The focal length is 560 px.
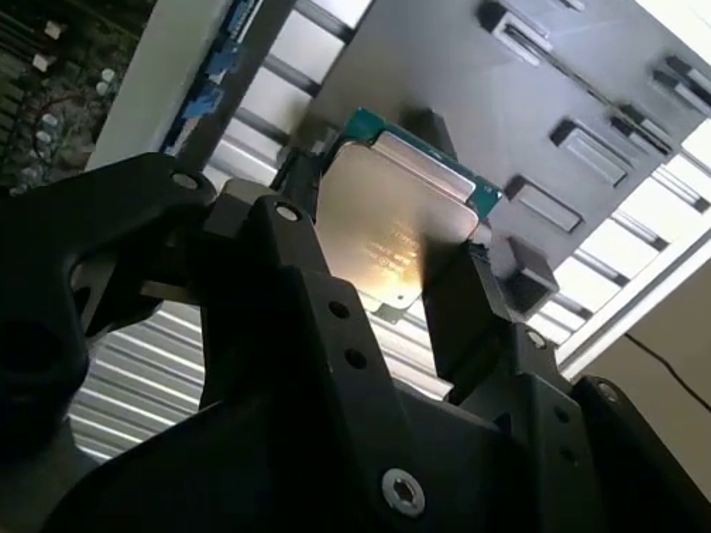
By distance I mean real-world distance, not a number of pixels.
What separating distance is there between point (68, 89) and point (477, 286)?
0.30 m

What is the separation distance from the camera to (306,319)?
8.2 cm

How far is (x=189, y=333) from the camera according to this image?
46.2cm

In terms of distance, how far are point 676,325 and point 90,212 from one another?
5.495ft

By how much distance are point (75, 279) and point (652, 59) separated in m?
0.36

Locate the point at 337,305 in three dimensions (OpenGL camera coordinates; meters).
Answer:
(-0.003, -0.006, -0.088)

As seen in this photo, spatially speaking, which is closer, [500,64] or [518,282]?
[500,64]

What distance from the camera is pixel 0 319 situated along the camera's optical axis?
64 millimetres

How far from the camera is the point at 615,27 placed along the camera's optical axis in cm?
31.9

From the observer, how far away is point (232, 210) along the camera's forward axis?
0.11m

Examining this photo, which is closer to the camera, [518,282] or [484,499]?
[484,499]

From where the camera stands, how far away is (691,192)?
38.9 centimetres

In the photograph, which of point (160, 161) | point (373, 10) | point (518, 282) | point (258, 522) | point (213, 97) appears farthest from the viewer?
point (518, 282)

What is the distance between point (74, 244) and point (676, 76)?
34.8 centimetres

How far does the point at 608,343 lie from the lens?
0.47 meters

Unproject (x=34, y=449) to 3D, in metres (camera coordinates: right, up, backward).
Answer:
(-0.036, -0.020, -0.063)

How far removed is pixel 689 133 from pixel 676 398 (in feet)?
5.14

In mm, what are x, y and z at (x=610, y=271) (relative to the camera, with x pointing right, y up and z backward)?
(198, -4, -429)

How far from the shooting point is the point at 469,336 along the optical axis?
0.427 feet

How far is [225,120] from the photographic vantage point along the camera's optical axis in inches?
13.48

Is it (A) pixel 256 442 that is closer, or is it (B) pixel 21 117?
(A) pixel 256 442

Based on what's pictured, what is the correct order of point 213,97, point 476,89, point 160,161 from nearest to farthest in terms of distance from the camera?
point 160,161 → point 213,97 → point 476,89
